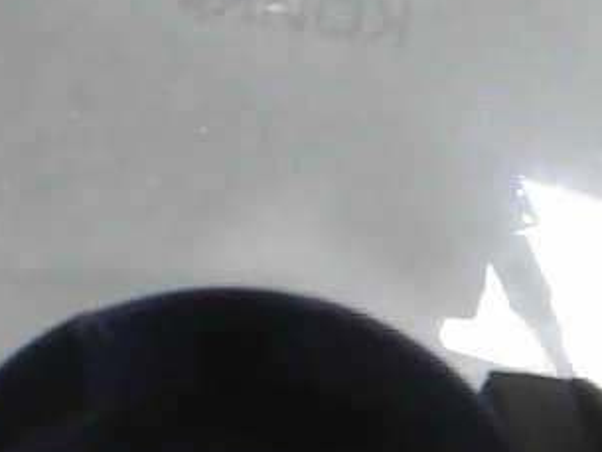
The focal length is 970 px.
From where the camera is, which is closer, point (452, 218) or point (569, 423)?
point (569, 423)

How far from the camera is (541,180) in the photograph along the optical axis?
148 millimetres

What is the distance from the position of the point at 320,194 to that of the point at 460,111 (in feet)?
0.08

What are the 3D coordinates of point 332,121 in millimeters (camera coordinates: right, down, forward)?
(5, -15, 143)

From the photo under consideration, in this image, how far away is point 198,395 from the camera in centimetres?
8.8

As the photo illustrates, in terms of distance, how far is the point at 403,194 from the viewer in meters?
0.15

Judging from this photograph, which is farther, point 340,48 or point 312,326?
point 340,48

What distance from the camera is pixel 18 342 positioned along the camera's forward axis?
6.06 inches

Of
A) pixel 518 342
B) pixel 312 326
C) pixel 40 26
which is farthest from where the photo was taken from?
pixel 518 342

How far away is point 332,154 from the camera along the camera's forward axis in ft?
0.48

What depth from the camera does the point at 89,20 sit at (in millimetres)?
137

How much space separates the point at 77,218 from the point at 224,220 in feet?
0.07

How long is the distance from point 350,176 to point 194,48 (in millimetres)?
30

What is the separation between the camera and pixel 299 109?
0.14m

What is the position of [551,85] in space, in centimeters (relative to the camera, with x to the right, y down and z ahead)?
(3.6, -2.0, 14.2)

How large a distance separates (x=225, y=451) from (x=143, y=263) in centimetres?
6.5

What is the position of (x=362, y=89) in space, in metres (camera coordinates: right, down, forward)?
(0.009, -0.020, 0.142)

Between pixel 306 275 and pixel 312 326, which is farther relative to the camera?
pixel 306 275

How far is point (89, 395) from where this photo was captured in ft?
0.28

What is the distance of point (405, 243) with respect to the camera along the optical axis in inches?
5.93

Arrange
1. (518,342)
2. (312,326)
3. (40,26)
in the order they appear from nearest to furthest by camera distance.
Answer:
(312,326), (40,26), (518,342)

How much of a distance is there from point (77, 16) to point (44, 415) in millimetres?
69

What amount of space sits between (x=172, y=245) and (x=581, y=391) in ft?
0.22
